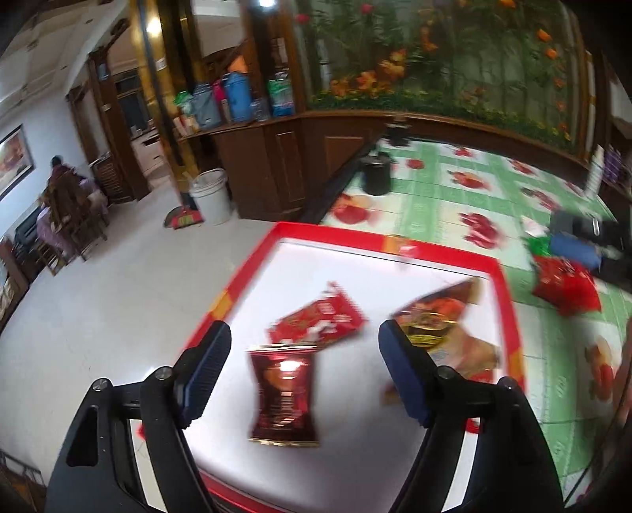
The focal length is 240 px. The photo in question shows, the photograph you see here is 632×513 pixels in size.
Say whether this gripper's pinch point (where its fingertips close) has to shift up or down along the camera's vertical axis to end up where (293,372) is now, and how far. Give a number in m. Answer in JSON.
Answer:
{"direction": "down", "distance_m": 0.043}

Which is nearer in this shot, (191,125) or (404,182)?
(404,182)

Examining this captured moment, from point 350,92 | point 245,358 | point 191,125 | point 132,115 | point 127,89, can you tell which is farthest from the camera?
point 132,115

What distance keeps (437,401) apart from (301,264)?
21.2 cm

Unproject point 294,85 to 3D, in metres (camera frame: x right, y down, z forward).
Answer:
(-0.059, -1.016, 1.165)

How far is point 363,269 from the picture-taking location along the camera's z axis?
250 mm

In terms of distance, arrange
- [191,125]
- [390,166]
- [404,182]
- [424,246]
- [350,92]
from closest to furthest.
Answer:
[424,246] → [390,166] → [404,182] → [350,92] → [191,125]

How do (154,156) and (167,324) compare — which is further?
(154,156)

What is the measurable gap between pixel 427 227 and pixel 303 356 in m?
0.25

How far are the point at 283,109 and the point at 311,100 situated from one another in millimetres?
184

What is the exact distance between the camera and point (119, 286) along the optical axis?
1.50m

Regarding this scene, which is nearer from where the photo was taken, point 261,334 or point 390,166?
point 261,334

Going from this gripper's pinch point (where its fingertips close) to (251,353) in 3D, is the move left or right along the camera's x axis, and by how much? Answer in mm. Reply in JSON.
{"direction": "left", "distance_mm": 38}

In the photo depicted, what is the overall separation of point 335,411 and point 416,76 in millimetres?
1448

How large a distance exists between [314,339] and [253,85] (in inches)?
63.83

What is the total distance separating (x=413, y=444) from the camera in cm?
11.9

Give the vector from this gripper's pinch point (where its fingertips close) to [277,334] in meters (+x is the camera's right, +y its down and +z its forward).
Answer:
(-0.020, 0.022, 0.045)

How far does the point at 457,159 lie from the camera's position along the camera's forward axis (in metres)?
0.48

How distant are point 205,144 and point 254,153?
0.71m

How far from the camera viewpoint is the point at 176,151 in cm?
176.8

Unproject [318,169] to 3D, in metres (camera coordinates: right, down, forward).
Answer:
(0.094, -0.581, 1.510)

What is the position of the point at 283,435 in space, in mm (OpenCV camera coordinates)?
(-14, 115, 129)

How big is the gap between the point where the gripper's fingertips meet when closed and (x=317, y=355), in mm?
68

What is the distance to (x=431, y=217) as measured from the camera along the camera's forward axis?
32.1 cm

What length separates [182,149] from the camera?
67.39 inches

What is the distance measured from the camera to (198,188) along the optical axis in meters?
1.73

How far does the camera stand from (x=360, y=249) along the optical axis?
264mm
